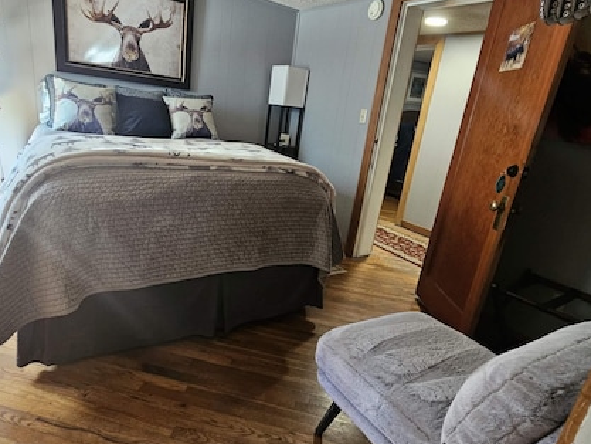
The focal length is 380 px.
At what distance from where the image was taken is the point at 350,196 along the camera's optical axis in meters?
3.36

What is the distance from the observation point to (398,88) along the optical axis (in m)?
3.08

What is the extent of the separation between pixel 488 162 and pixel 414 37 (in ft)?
4.65

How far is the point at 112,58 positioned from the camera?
9.97ft

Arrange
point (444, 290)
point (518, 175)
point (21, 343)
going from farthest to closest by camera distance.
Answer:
point (444, 290) > point (518, 175) > point (21, 343)

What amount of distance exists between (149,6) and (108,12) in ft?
1.10

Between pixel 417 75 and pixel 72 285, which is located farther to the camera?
pixel 417 75

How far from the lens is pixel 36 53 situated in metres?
2.78

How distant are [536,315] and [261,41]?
3212 mm

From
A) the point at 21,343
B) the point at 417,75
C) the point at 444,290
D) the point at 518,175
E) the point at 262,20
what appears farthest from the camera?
the point at 417,75

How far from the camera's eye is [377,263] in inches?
132

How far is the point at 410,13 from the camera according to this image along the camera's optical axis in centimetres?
294

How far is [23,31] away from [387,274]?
131 inches

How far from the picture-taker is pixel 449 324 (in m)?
2.20

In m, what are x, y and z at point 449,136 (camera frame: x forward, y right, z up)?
(4.16, 1.59, 0.87)

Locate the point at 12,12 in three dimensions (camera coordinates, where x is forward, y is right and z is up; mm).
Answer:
(2648, -2041, 1496)

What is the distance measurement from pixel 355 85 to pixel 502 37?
1.30 m

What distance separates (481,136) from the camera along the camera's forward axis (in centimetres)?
221

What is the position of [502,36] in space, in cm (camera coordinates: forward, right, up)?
(216, 108, 97)

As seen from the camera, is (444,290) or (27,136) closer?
(444,290)

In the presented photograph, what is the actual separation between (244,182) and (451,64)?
10.6 feet

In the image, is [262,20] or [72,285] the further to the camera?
[262,20]

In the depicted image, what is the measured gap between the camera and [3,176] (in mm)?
2866
